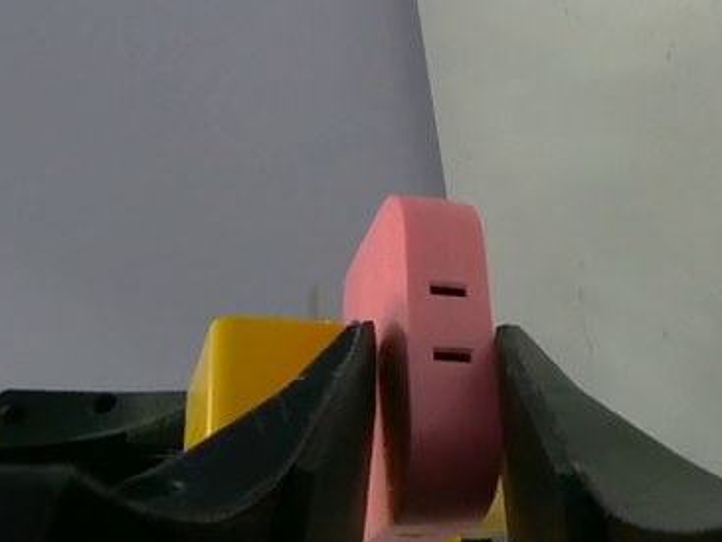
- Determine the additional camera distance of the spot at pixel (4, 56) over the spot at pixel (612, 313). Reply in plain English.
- By about 217 millimeters.
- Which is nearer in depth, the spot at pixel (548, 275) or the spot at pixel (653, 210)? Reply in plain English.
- The spot at pixel (653, 210).
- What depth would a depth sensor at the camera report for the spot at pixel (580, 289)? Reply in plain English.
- Roughly 486 millimeters.
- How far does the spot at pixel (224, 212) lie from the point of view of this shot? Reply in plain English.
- The spot at pixel (224, 212) sits about 724 millimeters away.
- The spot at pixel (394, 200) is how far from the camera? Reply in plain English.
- Depth: 150 millimeters.
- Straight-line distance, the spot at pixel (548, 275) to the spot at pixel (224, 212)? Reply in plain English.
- Somewhere around 322 millimeters.
